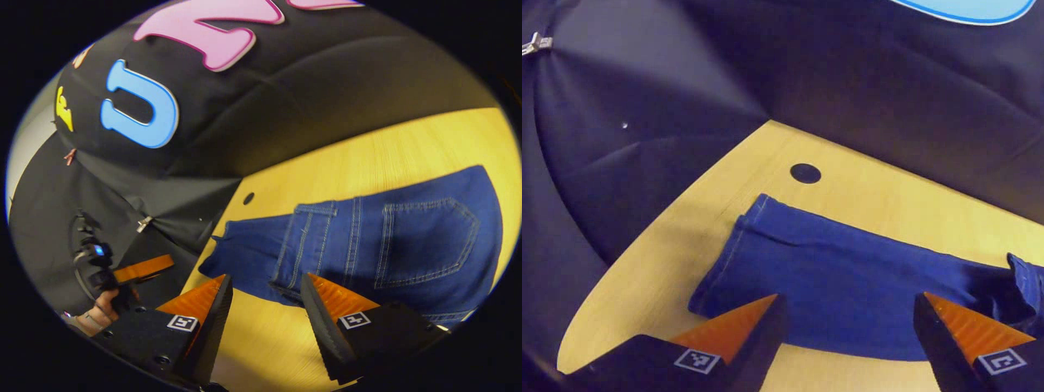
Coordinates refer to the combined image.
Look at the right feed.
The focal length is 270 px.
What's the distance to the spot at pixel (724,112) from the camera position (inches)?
18in
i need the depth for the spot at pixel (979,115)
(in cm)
30cm
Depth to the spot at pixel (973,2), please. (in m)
0.17m
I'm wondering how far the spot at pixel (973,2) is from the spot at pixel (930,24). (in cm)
7cm
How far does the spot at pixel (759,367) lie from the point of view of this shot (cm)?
10cm
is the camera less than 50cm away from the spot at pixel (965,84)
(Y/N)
Y
